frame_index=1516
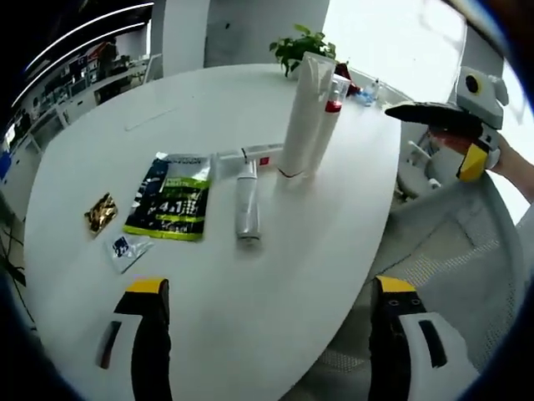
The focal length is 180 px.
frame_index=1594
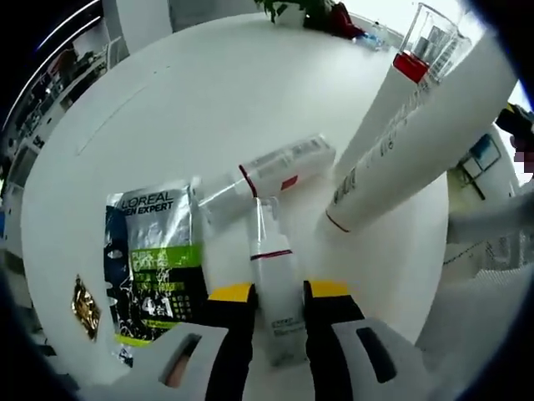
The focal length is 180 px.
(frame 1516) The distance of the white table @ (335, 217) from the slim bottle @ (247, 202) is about 13 centimeters.
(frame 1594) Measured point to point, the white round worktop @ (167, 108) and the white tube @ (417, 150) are 28 centimeters apart.
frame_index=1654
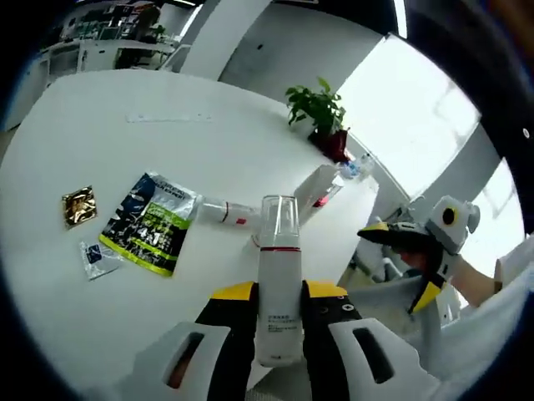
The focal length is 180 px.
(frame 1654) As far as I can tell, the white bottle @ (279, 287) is 10 centimeters from the camera.
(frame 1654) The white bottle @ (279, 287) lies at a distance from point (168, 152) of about 35 centimeters.
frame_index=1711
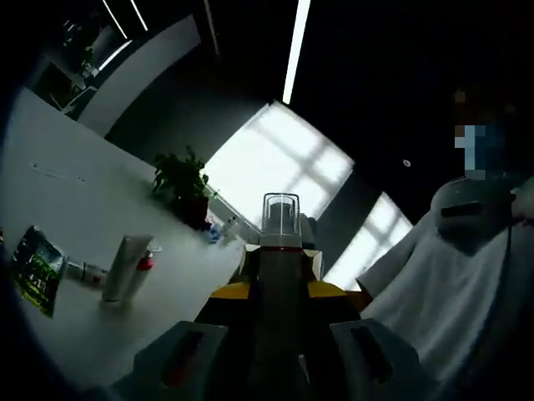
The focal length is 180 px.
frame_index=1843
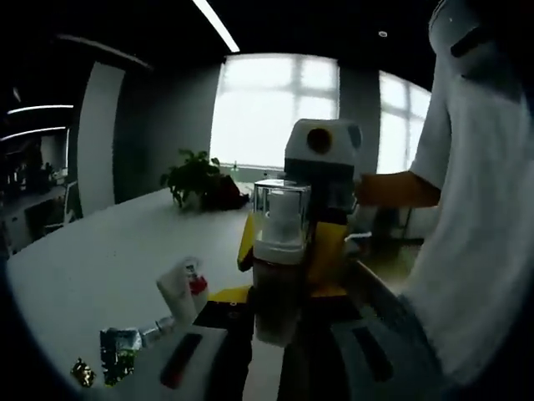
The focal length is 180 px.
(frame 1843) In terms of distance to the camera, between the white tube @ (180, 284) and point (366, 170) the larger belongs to point (366, 170).
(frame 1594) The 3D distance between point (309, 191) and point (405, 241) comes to 12 centimeters.
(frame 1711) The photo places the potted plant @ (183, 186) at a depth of 91 centimeters.
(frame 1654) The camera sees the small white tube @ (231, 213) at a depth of 28 centimeters.
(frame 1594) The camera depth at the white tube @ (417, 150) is 4 centimeters.
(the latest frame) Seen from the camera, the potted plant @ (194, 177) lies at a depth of 91 centimeters.
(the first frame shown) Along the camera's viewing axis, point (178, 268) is 16 centimeters out.
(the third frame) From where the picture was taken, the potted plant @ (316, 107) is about 81 centimeters away.
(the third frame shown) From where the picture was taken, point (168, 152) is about 32 centimeters away.
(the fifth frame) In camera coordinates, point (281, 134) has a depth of 230 centimeters.
